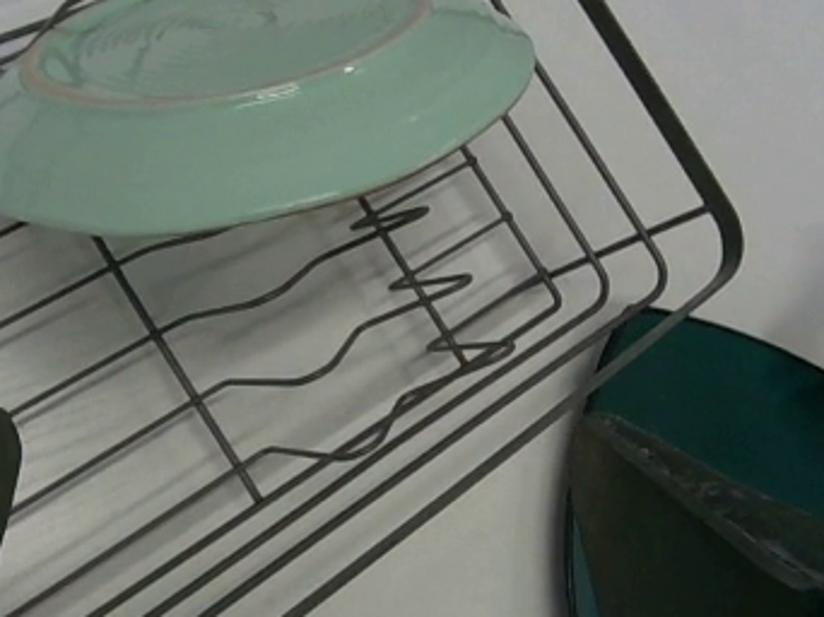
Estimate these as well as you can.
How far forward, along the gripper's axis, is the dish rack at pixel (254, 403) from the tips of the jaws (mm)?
137 mm
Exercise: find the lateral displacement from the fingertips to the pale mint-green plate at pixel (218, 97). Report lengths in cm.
left by 2.5 cm
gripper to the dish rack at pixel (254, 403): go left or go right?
left
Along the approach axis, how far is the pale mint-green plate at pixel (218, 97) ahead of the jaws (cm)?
12.8 cm
